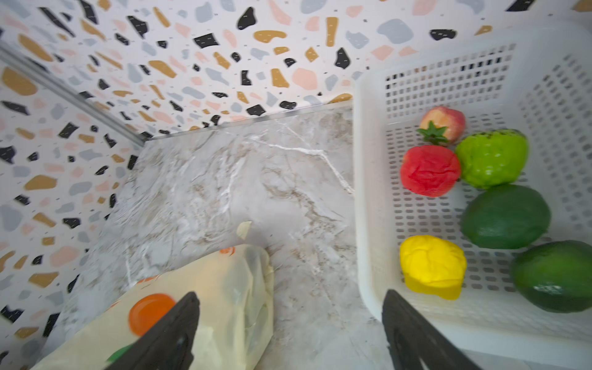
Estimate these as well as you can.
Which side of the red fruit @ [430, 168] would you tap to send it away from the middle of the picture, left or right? Left
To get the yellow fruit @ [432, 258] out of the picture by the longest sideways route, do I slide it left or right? Left
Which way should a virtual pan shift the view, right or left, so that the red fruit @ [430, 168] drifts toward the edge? Left
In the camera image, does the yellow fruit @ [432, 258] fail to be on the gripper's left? Yes
